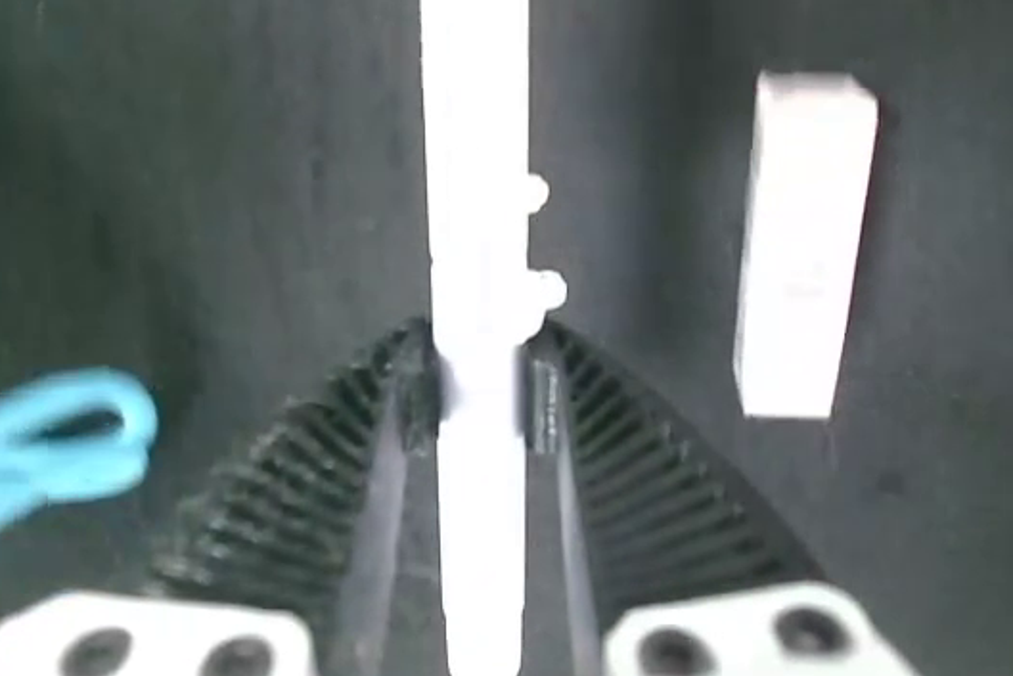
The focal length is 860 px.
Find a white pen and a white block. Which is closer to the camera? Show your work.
White pen: pixel (472, 69), depth: about 10.9 cm
White block: pixel (805, 244), depth: about 14.7 cm
Comparison: 10.9 < 14.7
Answer: white pen
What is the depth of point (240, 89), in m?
0.157
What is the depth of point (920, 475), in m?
0.185
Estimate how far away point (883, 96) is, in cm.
15.0
